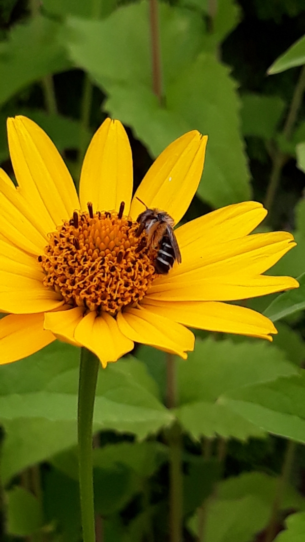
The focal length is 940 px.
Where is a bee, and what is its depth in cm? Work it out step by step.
Position in the image: (160, 237)
Edges: (138, 197), (171, 267)
Apparent size = √((171 - 138)² + (267 - 197)²) = 77 px
Physical size ≈ 1.3 cm
Depth = focal length · physical size / apparent size = 940 · 1.3 / 77 = 15.9 cm
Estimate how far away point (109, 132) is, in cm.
16.7
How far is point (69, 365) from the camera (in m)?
0.16
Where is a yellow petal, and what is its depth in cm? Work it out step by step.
Position in the image: (223, 288)
Edges: (146, 293), (297, 283)
Apparent size = √((297 - 146)² + (293 - 283)²) = 151 px
Physical size ≈ 2.3 cm
Depth = focal length · physical size / apparent size = 940 · 2.3 / 151 = 14.3 cm
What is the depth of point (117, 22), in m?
0.21
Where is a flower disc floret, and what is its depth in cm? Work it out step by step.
Position in the image: (98, 261)
Edges: (45, 251), (155, 272)
Apparent size = √((155 - 45)² + (272 - 251)²) = 112 px
Physical size ≈ 1.8 cm
Depth = focal length · physical size / apparent size = 940 · 1.8 / 112 = 15.1 cm
